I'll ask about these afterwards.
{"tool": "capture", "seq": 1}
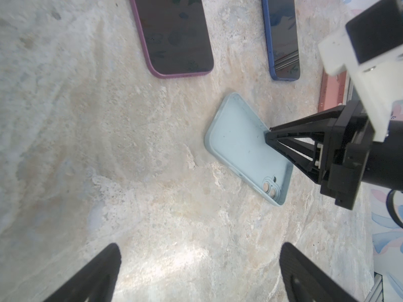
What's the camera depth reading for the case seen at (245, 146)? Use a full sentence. The image puts the case seen at (245, 146) at a depth of 213 mm.
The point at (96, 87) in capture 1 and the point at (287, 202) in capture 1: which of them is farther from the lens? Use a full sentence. Checking the point at (96, 87) in capture 1 against the point at (287, 202) in capture 1, the farther from the camera turns out to be the point at (287, 202) in capture 1.
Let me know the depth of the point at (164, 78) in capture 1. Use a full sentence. From where the picture was taken, the point at (164, 78) in capture 1 is about 155 mm away.
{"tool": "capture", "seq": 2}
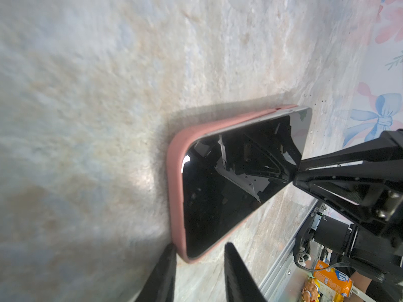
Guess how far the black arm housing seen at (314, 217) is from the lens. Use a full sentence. The z-distance from the camera to the black arm housing seen at (314, 217) is 380 mm.
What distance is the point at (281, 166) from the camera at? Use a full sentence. Looking through the camera, the point at (281, 166) is about 143 mm away.
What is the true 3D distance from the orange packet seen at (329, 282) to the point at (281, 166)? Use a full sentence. A straight line from the orange packet seen at (329, 282) to the point at (281, 166) would be 748 mm long.
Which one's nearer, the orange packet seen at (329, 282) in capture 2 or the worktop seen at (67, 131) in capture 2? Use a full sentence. Of the orange packet seen at (329, 282) in capture 2 and the worktop seen at (67, 131) in capture 2, the shallower in depth is the worktop.
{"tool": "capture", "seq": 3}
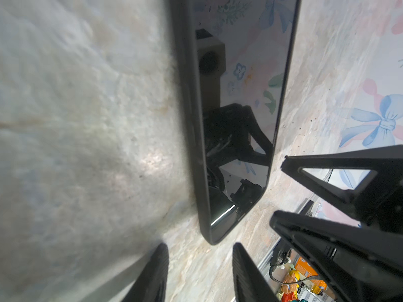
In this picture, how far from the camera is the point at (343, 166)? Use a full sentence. In this image, the depth of the point at (343, 166) is roughly 129 mm.
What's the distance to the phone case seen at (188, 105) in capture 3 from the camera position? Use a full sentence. The image puts the phone case seen at (188, 105) in capture 3 at a depth of 73 mm.
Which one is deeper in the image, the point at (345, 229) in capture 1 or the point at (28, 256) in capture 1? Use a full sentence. Between the point at (28, 256) in capture 1 and the point at (345, 229) in capture 1, the greater distance from the camera belongs to the point at (345, 229) in capture 1.
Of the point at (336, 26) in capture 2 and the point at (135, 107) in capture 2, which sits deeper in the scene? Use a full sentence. In terms of distance to the camera, between the point at (336, 26) in capture 2 and the point at (135, 107) in capture 2 the larger belongs to the point at (336, 26) in capture 2.
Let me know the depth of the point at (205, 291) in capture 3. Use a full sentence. From the lens, the point at (205, 291) in capture 3 is about 158 mm away.
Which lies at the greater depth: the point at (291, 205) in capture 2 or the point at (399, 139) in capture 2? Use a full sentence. Between the point at (399, 139) in capture 2 and the point at (291, 205) in capture 2, the one that lies farther from the camera is the point at (291, 205) in capture 2.
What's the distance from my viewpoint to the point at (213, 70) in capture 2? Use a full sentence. Looking through the camera, the point at (213, 70) in capture 2 is about 89 mm away.
